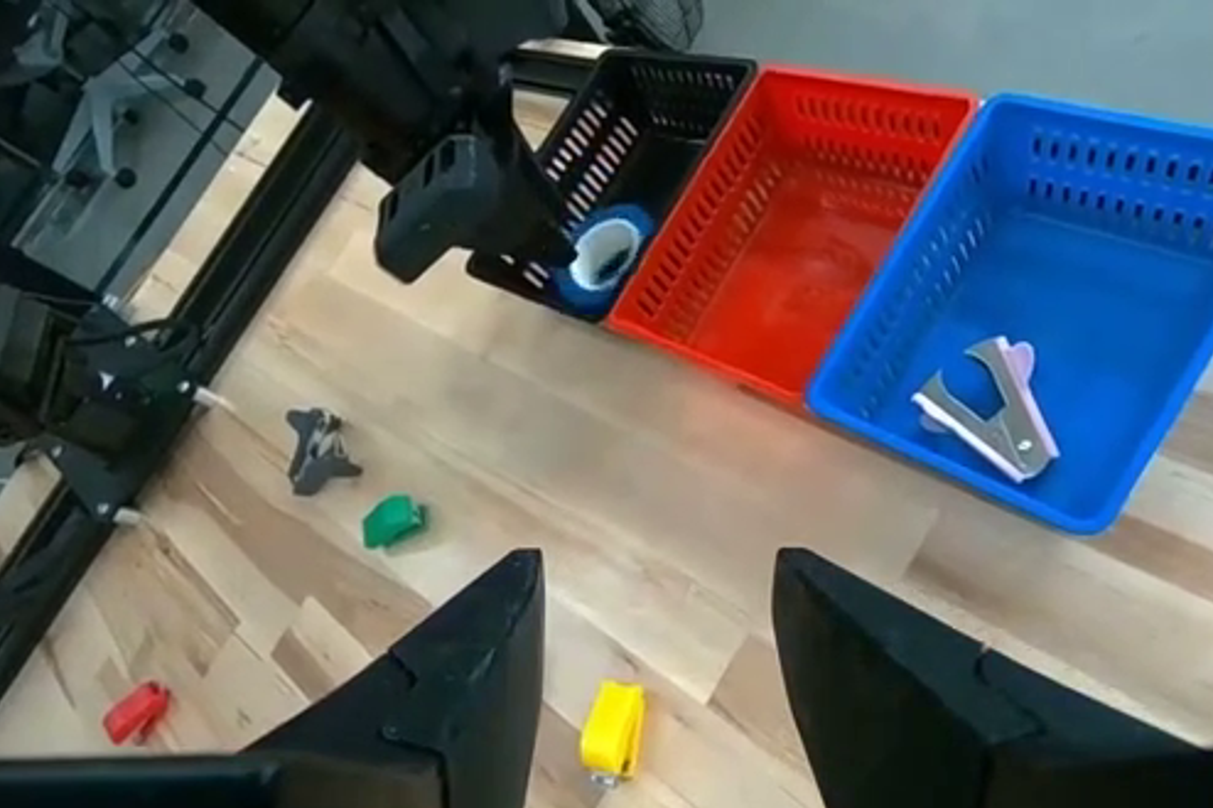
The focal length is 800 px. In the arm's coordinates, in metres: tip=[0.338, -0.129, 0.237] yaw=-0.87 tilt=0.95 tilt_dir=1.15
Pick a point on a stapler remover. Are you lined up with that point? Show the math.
Stapler remover: pixel (1012, 435)
Where the gripper would land if lowered straight down: (961, 742)
Gap right in the picture ≈ 0.043 m
Gap up in the picture ≈ 0.112 m
Picture right, in the arm's axes = (cos(yaw), sin(yaw)) = (cos(-0.87), sin(-0.87)) = (0.645, -0.764)
Picture up, in the arm's axes = (-sin(yaw), cos(yaw)) = (0.764, 0.645)
Move = gap right × picture right + gap up × picture up = 0.043 × (0.645, -0.764) + 0.112 × (0.764, 0.645) = (0.113, 0.039) m
Target = tip + move = (0.338, -0.129) + (0.113, 0.039) = (0.451, -0.090) m
Length of the move = √(0.113² + 0.039²) = 0.120 m
Lined up (within 0.02 m)? 0.120 ≥ 0.02, so no
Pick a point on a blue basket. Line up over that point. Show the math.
Blue basket: pixel (1170, 273)
Where the gripper would land if lowered straight down: (961, 742)
Gap right in the picture ≈ 0.113 m
Gap up in the picture ≈ 0.171 m
Picture right, in the arm's axes = (cos(yaw), sin(yaw)) = (cos(-0.87), sin(-0.87)) = (0.645, -0.764)
Picture up, in the arm's axes = (-sin(yaw), cos(yaw)) = (0.764, 0.645)
Move = gap right × picture right + gap up × picture up = 0.113 × (0.645, -0.764) + 0.171 × (0.764, 0.645) = (0.204, 0.024) m
Target = tip + move = (0.338, -0.129) + (0.204, 0.024) = (0.542, -0.105) m
Length of the move = √(0.204² + 0.024²) = 0.205 m
Lined up to begin with (within 0.02 m)? 0.205 ≥ 0.02, so no
